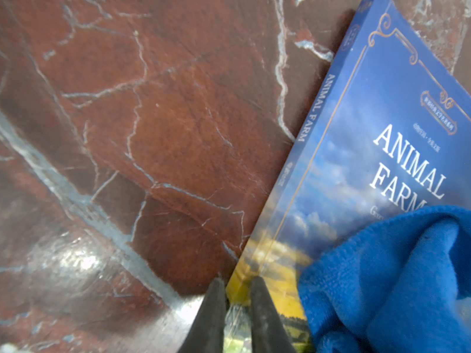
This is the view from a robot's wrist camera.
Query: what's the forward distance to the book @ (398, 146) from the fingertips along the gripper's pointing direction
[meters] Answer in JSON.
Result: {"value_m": 0.046}
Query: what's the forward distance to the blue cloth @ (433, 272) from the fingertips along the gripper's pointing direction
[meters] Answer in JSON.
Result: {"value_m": 0.007}
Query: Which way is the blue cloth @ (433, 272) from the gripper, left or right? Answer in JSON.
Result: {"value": "right"}
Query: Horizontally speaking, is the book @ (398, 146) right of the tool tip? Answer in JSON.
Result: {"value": true}
